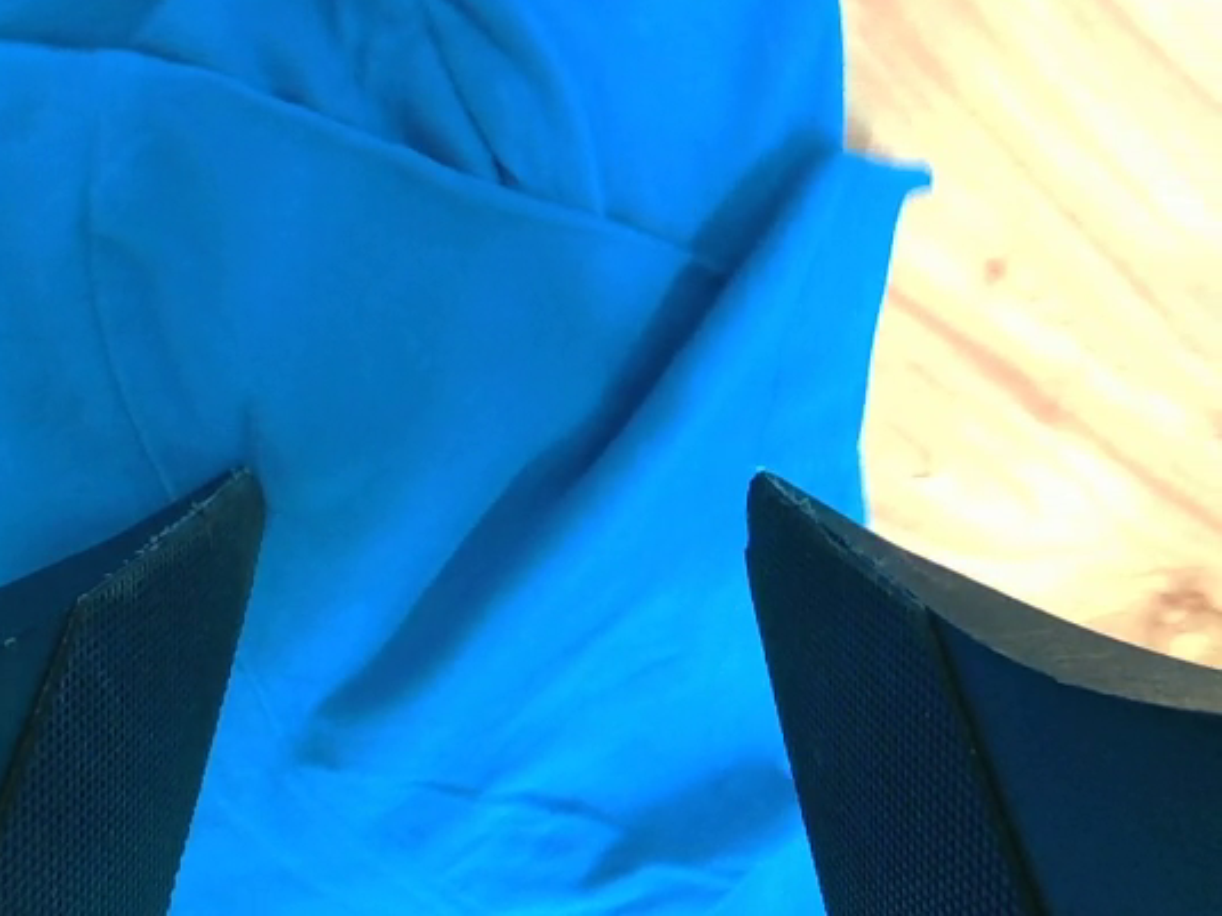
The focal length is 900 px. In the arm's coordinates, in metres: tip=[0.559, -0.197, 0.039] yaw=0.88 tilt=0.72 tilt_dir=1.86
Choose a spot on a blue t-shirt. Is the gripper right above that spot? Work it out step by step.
Blue t-shirt: at (387, 163)
Going straight down, the gripper lands at: (457, 460)
Error right in the picture ≈ -0.012 m
Error up in the picture ≈ 0.054 m
Picture right, in the arm's axes = (cos(yaw), sin(yaw)) = (cos(0.88), sin(0.88)) = (0.637, 0.771)
Picture up, in the arm's axes = (-sin(yaw), cos(yaw)) = (-0.771, 0.637)
Move = error right × picture right + error up × picture up = -0.012 × (0.637, 0.771) + 0.054 × (-0.771, 0.637) = (-0.049, 0.025) m
New position = tip + move = (0.559, -0.197) + (-0.049, 0.025) = (0.510, -0.172) m
Length of the move = √((-0.049)² + 0.025²) = 0.055 m
Lined up (within 0.02 m)? 0.055 ≥ 0.02, so no
